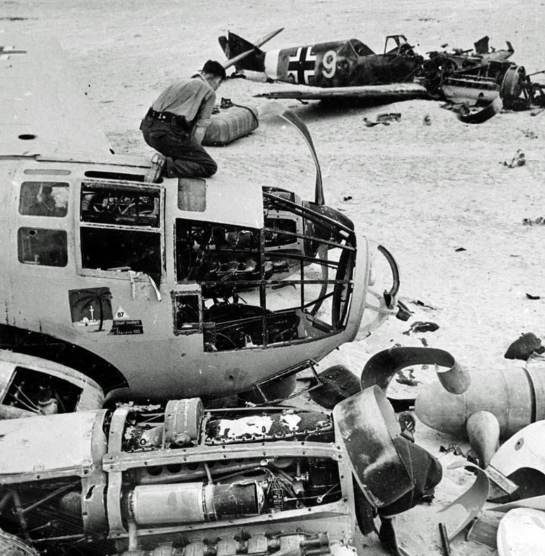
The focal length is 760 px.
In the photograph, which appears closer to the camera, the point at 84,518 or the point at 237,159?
the point at 84,518

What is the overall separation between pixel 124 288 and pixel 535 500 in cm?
499

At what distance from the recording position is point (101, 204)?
31.2ft

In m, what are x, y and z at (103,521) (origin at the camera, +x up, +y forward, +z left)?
(-2.20, 6.86, 1.53)

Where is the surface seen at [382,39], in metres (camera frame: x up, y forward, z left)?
(9.06, 29.28, -4.20)

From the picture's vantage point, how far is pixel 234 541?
6780mm

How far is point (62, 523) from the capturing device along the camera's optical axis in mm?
6989

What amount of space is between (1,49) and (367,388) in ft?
37.0

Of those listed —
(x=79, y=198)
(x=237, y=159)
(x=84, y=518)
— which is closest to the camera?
(x=84, y=518)

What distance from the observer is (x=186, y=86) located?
33.0 feet

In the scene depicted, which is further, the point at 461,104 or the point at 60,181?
the point at 461,104

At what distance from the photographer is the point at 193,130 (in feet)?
32.7

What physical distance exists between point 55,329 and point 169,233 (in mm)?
1721

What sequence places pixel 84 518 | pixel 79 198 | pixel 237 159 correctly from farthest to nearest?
pixel 237 159, pixel 79 198, pixel 84 518

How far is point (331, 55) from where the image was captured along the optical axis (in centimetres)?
2239

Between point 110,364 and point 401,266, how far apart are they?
653 cm

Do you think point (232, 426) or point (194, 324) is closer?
point (232, 426)

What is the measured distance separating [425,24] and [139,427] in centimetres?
2756

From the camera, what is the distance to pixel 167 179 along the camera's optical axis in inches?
363

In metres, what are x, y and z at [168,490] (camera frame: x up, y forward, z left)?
(-1.90, 6.79, 0.93)

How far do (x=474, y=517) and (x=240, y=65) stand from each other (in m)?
19.7

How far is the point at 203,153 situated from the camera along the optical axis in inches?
383

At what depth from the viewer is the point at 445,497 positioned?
338 inches
